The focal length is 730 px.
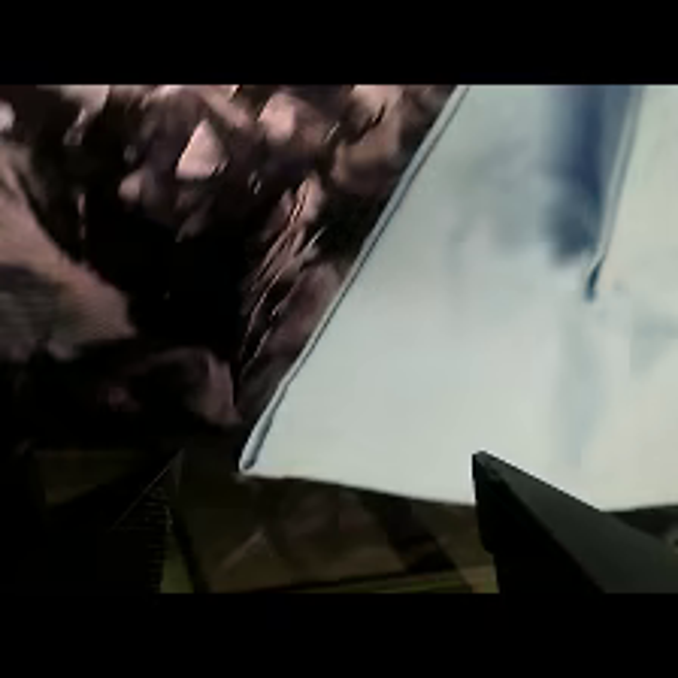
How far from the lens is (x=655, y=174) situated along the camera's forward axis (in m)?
0.329

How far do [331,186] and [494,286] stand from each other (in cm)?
10.0

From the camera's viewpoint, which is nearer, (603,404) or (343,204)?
(343,204)

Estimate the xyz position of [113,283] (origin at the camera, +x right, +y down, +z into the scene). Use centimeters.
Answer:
(-7.0, -2.3, 24.9)

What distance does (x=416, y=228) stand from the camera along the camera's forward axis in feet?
0.957

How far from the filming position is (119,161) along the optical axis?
0.232 metres

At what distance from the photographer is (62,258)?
0.238 m

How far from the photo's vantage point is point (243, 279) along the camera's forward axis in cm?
27.0

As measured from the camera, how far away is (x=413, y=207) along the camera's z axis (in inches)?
11.26

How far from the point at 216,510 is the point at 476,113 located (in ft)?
0.654

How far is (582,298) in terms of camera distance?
1.160 ft

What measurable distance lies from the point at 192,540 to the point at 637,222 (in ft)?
0.833

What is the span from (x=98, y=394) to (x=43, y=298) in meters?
0.043

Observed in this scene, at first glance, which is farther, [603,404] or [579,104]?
[603,404]

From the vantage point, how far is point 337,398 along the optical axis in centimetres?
32.0

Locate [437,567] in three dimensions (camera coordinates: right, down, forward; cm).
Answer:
(7.0, 12.7, 42.3)

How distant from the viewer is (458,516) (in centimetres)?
40.4

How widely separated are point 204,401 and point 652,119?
0.225 metres

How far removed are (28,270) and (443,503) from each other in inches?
9.92

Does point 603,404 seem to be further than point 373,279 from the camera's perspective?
Yes

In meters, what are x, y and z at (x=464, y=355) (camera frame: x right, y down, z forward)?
(0.069, 0.002, 0.341)
